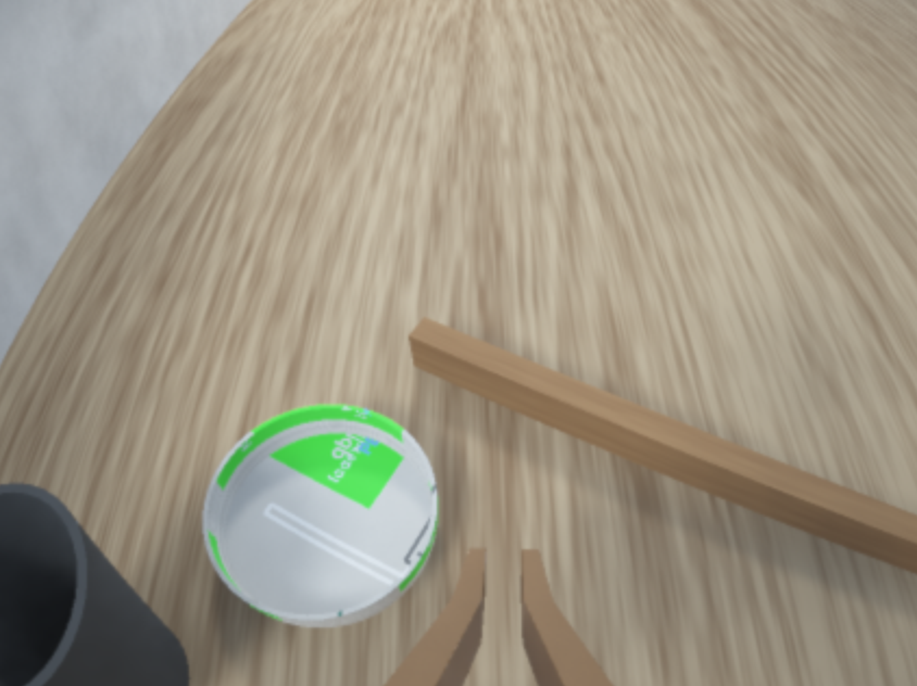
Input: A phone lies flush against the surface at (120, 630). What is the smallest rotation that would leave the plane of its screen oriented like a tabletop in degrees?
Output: 83°
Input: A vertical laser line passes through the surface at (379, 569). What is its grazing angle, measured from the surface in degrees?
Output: 90°
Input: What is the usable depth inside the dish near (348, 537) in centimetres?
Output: 1.4 centimeters
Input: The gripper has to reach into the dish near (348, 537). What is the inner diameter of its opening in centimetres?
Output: 8.0 centimeters
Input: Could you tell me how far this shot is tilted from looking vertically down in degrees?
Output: 41°
